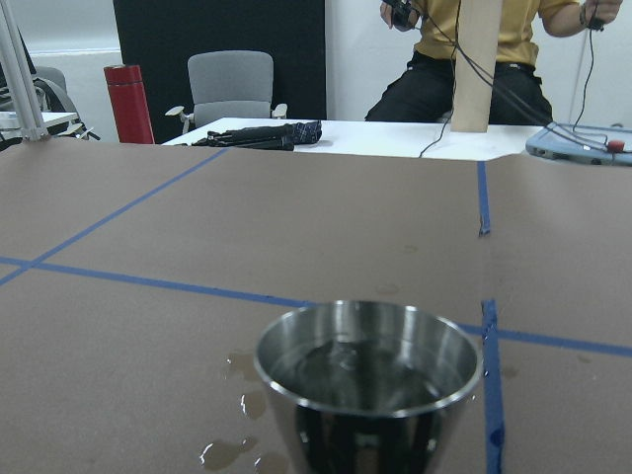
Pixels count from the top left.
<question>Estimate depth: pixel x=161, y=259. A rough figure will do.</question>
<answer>Roughly 43 centimeters</answer>
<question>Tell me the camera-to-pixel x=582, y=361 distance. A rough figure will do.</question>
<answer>Roughly 29 centimeters</answer>
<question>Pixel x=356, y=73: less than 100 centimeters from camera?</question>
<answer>No</answer>
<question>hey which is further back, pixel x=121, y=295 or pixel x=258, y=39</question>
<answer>Pixel x=258, y=39</answer>
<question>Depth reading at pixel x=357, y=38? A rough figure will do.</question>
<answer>Roughly 235 centimeters</answer>
